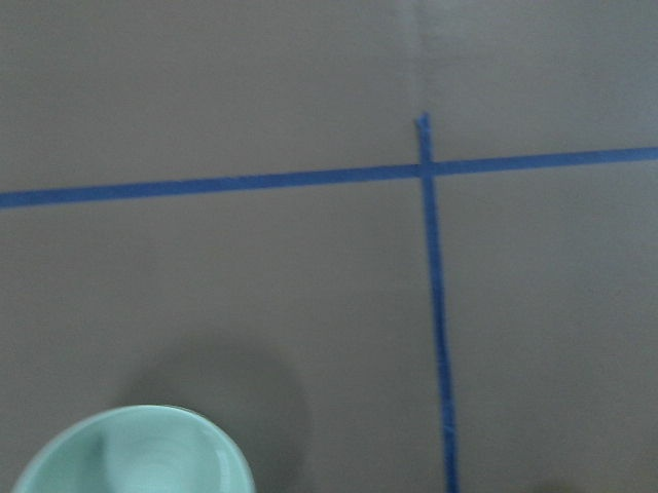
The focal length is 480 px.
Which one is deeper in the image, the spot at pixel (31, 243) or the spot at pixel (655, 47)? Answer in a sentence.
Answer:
Of the pair the spot at pixel (655, 47) and the spot at pixel (31, 243), the one farther out is the spot at pixel (655, 47).
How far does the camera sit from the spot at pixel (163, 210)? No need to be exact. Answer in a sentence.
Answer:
The spot at pixel (163, 210) has a depth from the camera of 0.32 m.
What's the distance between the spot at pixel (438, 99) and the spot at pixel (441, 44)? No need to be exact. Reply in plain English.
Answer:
Straight-line distance, the spot at pixel (438, 99) to the spot at pixel (441, 44): 0.04 m.
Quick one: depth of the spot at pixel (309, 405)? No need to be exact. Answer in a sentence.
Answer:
Along the camera's viewing axis, the spot at pixel (309, 405) is 0.32 m out.
